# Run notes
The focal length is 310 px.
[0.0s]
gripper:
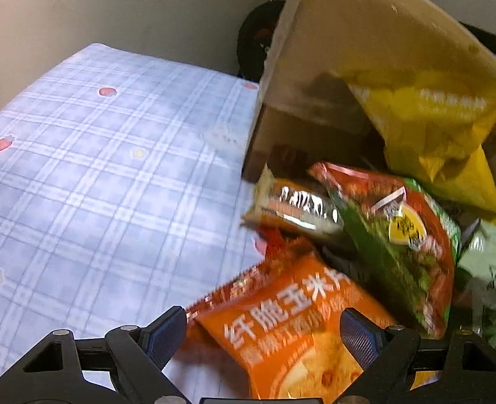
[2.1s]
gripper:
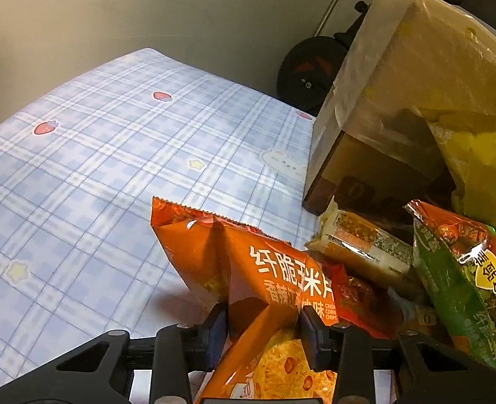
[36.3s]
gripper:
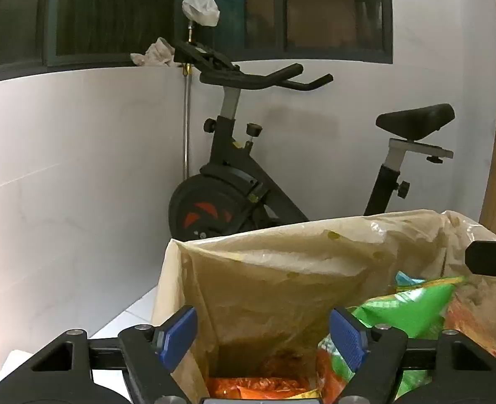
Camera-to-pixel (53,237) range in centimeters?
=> 90.7 cm, roughly.
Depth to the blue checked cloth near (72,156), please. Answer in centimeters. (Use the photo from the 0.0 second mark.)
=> It's 28.7 cm away.
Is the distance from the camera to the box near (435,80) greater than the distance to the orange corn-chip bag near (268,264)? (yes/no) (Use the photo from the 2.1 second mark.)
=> yes
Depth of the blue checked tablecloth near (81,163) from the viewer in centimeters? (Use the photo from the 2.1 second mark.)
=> The depth is 25.3 cm.
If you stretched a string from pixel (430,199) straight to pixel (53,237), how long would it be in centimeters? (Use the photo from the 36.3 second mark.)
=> About 136.7 cm, straight-line.
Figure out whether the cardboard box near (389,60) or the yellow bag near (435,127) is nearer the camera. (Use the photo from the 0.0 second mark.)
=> The yellow bag, by the look of it.
